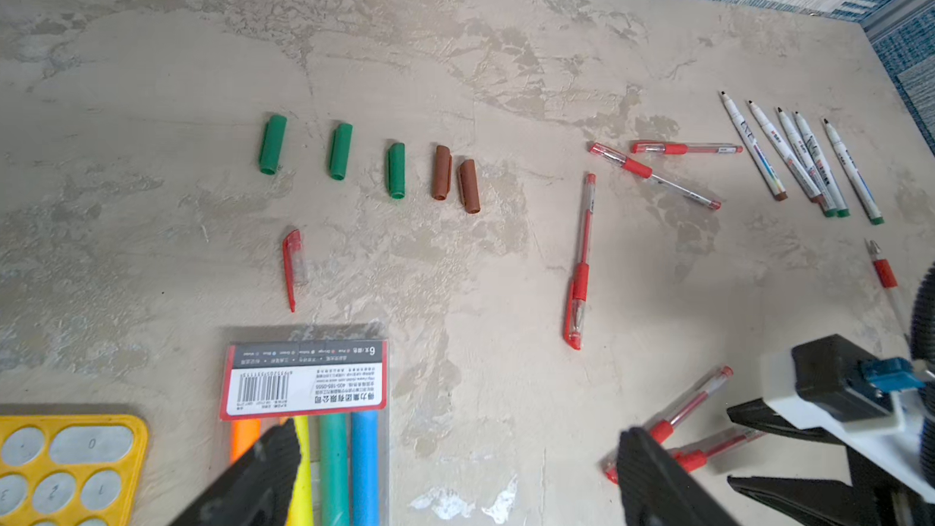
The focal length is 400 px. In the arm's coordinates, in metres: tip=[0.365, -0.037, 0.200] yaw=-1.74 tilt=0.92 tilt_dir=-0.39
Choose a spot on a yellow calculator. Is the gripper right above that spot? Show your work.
Yellow calculator: at (22, 512)
Going straight down, the gripper lands at: (382, 428)
Gap right in the image ≈ -0.167 m
Gap up in the image ≈ -0.032 m
Image right, in the arm's axes = (cos(yaw), sin(yaw)) = (cos(-1.74), sin(-1.74)) = (-0.168, -0.986)
Image up, in the arm's axes = (-sin(yaw), cos(yaw)) = (0.986, -0.168)
Move = gap right · image right + gap up · image up = -0.167 · (-0.168, -0.986) + (-0.032) · (0.986, -0.168) = (-0.003, 0.170) m
New position = tip + move = (0.365, -0.037) + (-0.003, 0.170) = (0.362, 0.133) m
Length of the move = √((-0.003)² + 0.170²) = 0.170 m
Lined up (within 0.02 m)? 0.170 ≥ 0.02, so no
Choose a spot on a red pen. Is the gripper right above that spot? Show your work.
Red pen: at (576, 299)
Going straight down, the gripper lands at: (382, 428)
Gap right in the image ≈ 0.145 m
Gap up in the image ≈ 0.085 m
Image right, in the arm's axes = (cos(yaw), sin(yaw)) = (cos(-1.74), sin(-1.74)) = (-0.168, -0.986)
Image up, in the arm's axes = (-sin(yaw), cos(yaw)) = (0.986, -0.168)
Move = gap right · image right + gap up · image up = 0.145 · (-0.168, -0.986) + 0.085 · (0.986, -0.168) = (0.059, -0.157) m
New position = tip + move = (0.365, -0.037) + (0.059, -0.157) = (0.424, -0.194) m
Length of the move = √(0.059² + (-0.157)²) = 0.168 m
Lined up (within 0.02 m)? 0.168 ≥ 0.02, so no
